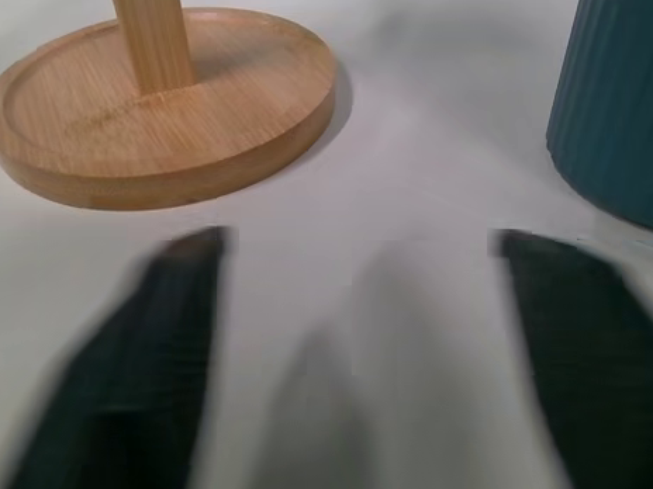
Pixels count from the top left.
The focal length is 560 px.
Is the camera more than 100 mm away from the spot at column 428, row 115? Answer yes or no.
yes
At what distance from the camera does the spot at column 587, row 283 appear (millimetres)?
Depth: 82 mm.
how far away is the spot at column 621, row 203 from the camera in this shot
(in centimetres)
About 15.3 cm.
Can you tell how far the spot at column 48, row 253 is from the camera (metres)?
I'd estimate 0.156 m.
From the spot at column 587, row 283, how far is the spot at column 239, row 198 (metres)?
Looks like 0.110 m.
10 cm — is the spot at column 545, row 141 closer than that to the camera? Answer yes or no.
no
